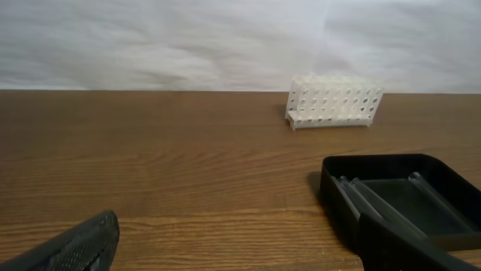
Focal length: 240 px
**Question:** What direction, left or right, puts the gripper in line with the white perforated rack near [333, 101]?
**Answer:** Right.

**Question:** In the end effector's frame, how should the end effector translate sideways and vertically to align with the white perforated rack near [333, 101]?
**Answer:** 17.3 centimetres right, 6.9 centimetres down.

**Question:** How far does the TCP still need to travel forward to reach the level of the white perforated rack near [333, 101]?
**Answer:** Roughly 37.3 centimetres.

